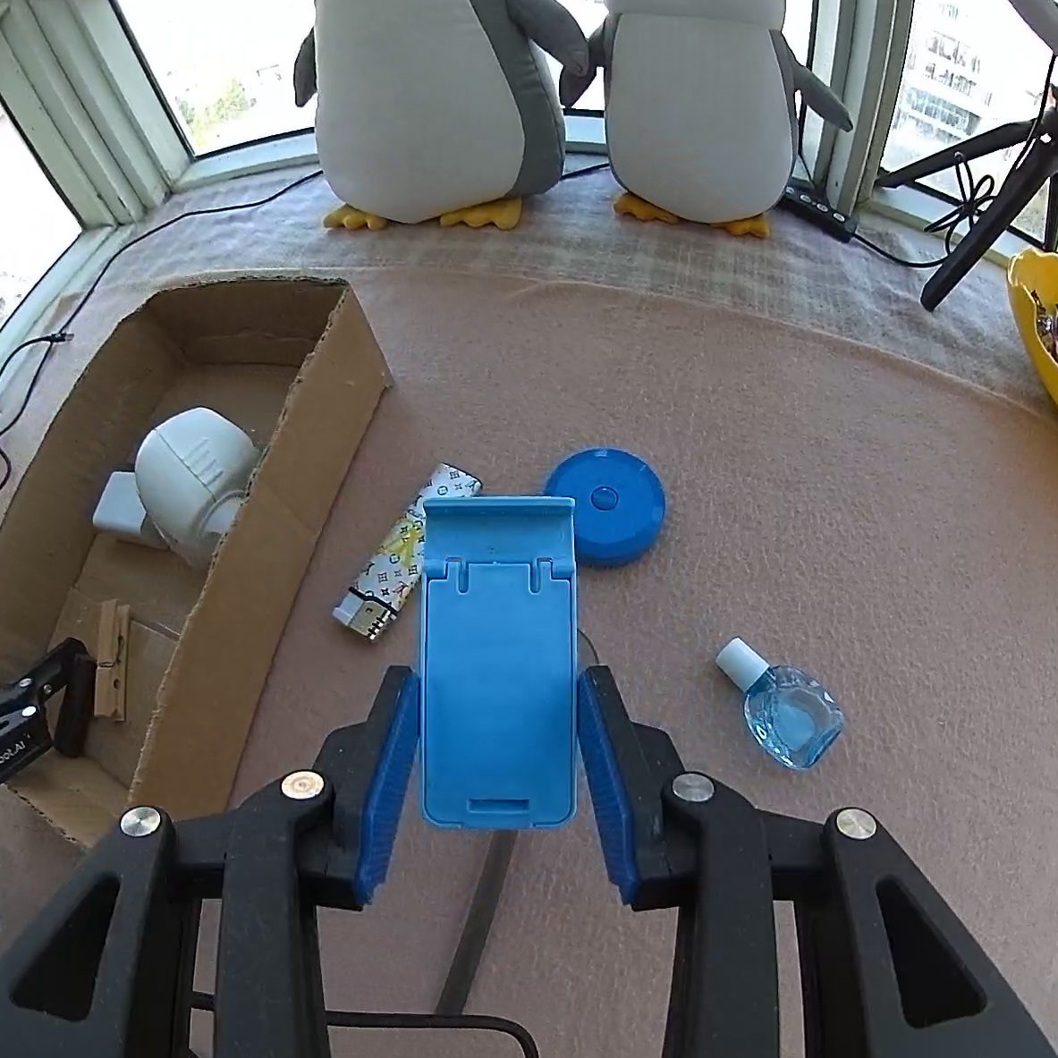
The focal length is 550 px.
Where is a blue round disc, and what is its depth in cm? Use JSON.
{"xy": [606, 504], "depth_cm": 21.3}
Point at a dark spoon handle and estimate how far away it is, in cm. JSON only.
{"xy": [477, 929], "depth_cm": 16.3}
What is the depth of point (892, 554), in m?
0.197
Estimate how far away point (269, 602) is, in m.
0.207
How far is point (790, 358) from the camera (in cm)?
24.7
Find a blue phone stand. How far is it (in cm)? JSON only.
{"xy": [499, 616], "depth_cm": 12.2}
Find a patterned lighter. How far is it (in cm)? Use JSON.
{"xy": [405, 562], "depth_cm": 21.9}
